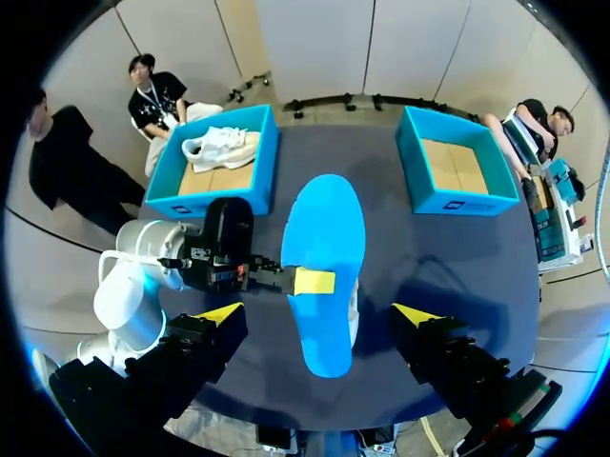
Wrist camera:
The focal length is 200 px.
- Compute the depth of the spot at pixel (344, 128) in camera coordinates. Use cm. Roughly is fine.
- 62 cm
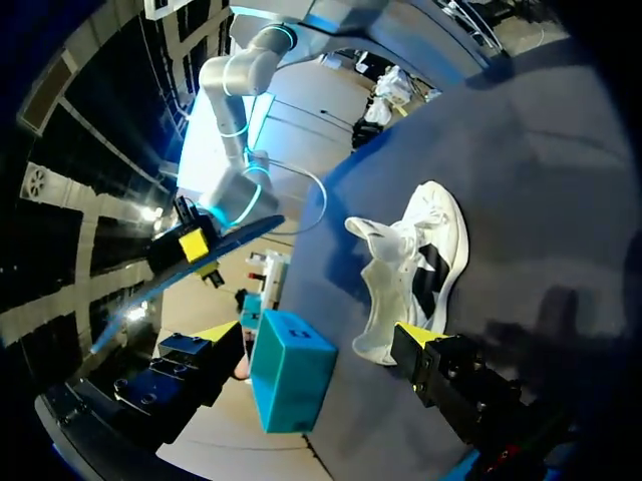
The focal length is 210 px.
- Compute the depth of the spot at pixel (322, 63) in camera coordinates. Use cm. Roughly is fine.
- 207 cm
